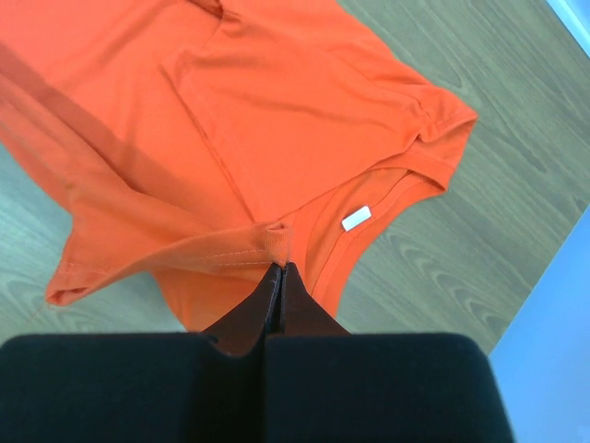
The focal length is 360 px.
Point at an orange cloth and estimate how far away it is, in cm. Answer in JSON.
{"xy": [207, 136], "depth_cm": 29.0}
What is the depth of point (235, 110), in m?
0.29
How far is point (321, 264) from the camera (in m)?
0.32
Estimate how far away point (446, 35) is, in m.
0.34
